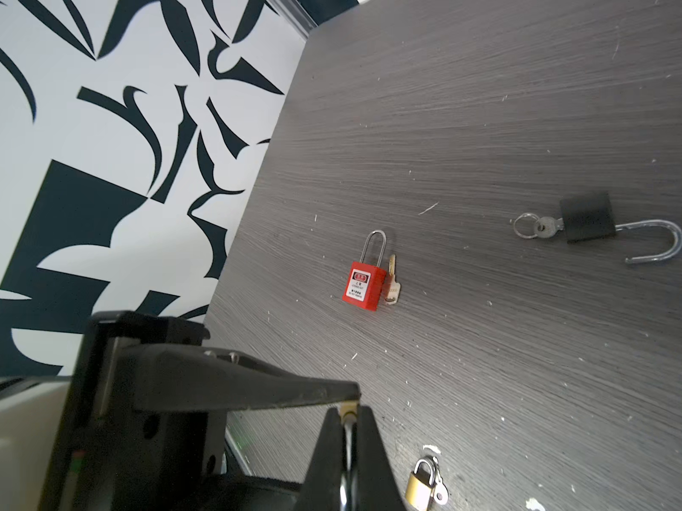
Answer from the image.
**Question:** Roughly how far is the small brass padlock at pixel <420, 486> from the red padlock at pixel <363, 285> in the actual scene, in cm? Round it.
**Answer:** distance from the small brass padlock at pixel <420, 486> to the red padlock at pixel <363, 285> is roughly 18 centimetres

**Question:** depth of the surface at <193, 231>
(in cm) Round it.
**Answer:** The distance from the camera to the surface at <193, 231> is 63 centimetres.

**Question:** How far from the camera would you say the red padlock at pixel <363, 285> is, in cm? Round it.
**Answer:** In this image, the depth of the red padlock at pixel <363, 285> is roughly 32 centimetres.

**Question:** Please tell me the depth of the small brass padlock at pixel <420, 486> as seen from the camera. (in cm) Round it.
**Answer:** The scene depth at the small brass padlock at pixel <420, 486> is 23 centimetres.

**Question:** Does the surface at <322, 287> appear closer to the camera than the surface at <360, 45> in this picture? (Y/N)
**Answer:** Y

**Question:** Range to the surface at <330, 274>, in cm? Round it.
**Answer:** The surface at <330, 274> appears at a camera distance of 39 centimetres.

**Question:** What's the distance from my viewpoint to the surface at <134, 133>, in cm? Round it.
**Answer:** In camera coordinates, the surface at <134, 133> has a depth of 54 centimetres.

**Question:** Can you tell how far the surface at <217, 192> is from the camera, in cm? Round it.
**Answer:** The surface at <217, 192> has a depth from the camera of 65 centimetres.

